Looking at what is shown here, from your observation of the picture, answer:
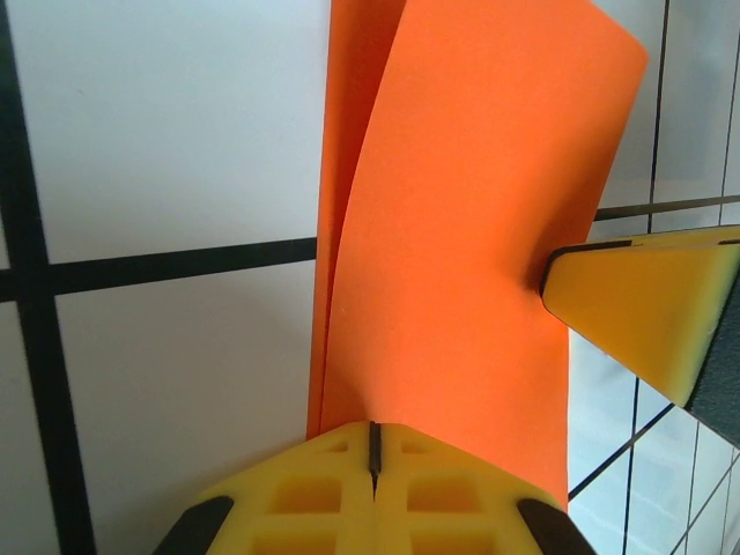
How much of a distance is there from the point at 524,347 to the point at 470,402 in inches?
1.00

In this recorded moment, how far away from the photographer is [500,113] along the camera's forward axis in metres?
0.11

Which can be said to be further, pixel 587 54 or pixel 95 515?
pixel 587 54

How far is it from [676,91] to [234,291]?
0.651 feet

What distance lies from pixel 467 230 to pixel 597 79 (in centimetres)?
7.4

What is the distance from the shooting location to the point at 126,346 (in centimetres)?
6.4

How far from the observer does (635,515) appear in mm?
213

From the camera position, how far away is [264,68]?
0.07 meters

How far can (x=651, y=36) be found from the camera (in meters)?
0.16

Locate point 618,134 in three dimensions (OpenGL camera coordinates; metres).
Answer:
(0.084, 0.049, -0.152)

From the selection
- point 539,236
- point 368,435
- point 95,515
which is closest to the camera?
point 95,515

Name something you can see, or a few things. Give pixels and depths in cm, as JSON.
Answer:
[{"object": "paper", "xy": [463, 231], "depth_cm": 10.7}]

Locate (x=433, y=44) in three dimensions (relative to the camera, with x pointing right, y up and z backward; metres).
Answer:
(0.013, 0.049, -0.094)

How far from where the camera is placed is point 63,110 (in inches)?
2.21

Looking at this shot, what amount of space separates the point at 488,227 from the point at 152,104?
7.8 centimetres

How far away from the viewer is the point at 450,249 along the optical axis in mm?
105

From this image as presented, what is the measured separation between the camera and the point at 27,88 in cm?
5.4

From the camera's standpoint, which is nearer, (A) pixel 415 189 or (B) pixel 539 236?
(A) pixel 415 189
